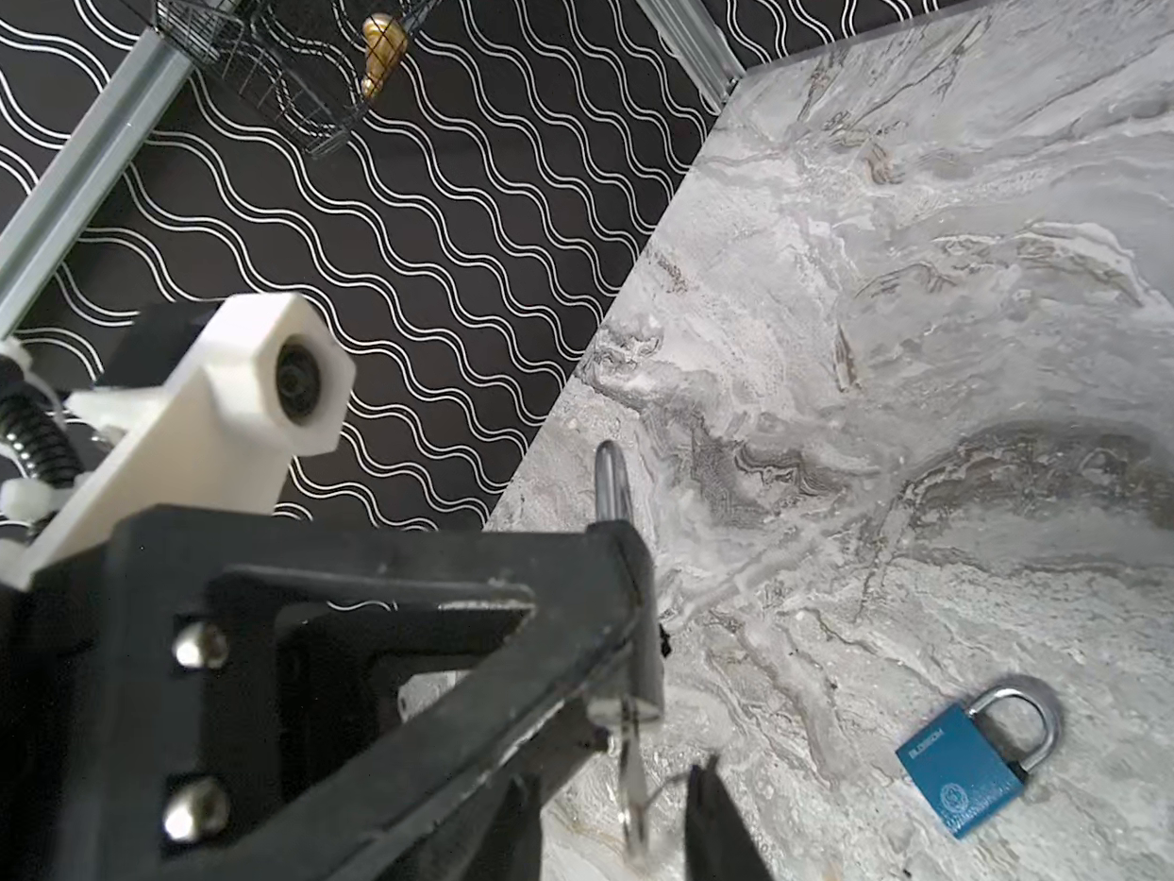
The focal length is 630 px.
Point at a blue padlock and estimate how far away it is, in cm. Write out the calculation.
Location: (962, 775)
Edges: (924, 795), (1054, 697)
Span in the image = √((1054 − 924)² + (795 − 697)²) = 163 px
Real span ≈ 6.5 cm
Depth = focal length × real span ÷ span in the image = 630 × 6.5 ÷ 163 = 25.1 cm
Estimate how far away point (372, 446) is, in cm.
60.6
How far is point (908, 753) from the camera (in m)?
0.277
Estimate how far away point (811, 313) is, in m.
0.453
